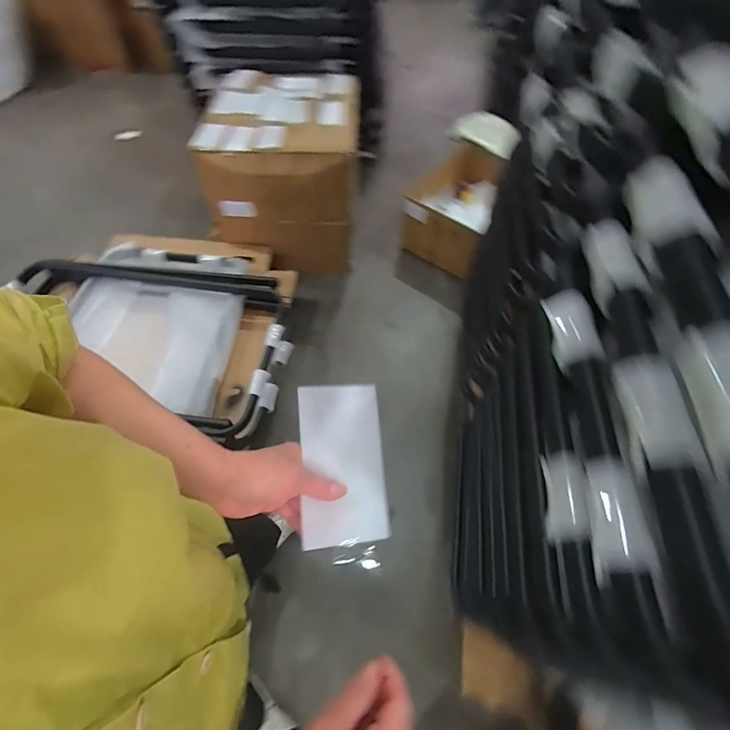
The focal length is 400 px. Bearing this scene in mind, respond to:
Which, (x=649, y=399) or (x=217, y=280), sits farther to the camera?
(x=217, y=280)

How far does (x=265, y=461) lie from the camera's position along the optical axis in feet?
1.109

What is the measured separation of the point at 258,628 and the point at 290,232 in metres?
1.383

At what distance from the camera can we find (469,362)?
148.7 centimetres

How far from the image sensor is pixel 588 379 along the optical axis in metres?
0.436

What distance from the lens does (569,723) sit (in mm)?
783

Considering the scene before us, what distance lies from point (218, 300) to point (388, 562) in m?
1.059

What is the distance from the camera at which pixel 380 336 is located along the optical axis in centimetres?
168.7

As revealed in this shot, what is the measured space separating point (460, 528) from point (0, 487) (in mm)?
1106

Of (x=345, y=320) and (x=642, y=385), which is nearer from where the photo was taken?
(x=642, y=385)

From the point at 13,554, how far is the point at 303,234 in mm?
1659

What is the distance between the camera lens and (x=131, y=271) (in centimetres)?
151.3

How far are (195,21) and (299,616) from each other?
7.362 feet

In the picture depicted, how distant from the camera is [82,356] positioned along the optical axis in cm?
32.1

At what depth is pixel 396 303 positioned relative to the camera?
176.7 cm

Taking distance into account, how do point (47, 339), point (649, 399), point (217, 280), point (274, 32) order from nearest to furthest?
1. point (47, 339)
2. point (649, 399)
3. point (217, 280)
4. point (274, 32)

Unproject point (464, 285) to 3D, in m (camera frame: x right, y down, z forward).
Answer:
(0.420, -0.338, 1.708)

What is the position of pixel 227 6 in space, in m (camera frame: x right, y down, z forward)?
(-0.553, -1.437, 1.615)

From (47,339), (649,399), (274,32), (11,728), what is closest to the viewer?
(11,728)

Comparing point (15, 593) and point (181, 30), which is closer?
point (15, 593)

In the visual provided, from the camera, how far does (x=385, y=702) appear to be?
293 millimetres

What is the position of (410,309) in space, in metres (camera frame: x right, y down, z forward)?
(0.198, -0.239, 1.742)

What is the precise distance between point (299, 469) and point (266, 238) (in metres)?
1.550
